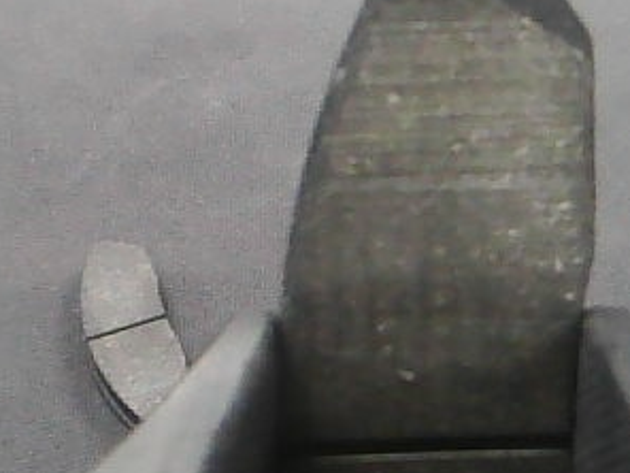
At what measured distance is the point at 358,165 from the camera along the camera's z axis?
0.12 meters

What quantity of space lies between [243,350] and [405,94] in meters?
0.03

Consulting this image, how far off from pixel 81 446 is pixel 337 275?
0.33m

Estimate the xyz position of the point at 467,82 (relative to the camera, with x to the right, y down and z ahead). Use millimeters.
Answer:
(17, -17, 117)

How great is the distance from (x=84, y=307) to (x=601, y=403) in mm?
376

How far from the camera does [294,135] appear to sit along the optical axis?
554mm

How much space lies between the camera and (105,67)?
0.60 m

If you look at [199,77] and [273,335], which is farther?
[199,77]

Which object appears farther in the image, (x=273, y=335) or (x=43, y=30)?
(x=43, y=30)

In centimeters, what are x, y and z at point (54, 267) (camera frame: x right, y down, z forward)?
(-11.6, 1.3, 49.4)

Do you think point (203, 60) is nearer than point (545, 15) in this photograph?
No

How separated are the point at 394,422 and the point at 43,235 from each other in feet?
1.35

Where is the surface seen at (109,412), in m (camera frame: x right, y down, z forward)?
(-0.080, 0.068, 0.439)

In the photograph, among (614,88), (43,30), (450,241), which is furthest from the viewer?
(43,30)

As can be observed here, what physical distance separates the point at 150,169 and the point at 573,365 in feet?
1.45

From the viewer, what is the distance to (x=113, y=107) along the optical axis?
1.886 feet

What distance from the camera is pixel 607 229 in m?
0.50

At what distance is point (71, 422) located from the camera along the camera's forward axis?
1.431 feet

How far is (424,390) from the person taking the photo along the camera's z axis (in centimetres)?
11.8

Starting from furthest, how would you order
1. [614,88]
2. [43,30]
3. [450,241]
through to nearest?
[43,30] > [614,88] > [450,241]

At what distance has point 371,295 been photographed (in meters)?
0.12

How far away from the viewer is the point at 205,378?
110 mm
